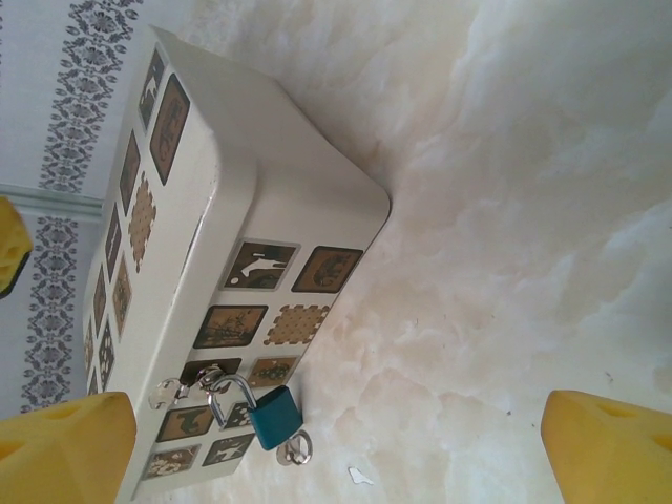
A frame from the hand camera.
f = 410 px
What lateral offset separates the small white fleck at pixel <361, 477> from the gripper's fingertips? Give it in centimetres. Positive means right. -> 1
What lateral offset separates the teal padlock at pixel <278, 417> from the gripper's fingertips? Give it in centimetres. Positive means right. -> -3
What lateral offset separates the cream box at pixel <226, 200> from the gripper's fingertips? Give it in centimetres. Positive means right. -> -4
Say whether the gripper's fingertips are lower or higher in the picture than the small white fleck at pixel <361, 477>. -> higher
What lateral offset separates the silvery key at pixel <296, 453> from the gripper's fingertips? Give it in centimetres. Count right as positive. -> -2
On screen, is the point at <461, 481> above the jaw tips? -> no
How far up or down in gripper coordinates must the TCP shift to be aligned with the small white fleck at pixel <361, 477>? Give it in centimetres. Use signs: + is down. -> 10
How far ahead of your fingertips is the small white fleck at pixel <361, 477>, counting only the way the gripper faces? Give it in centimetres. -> 6
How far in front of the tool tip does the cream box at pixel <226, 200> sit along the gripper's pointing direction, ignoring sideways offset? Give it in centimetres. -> 7
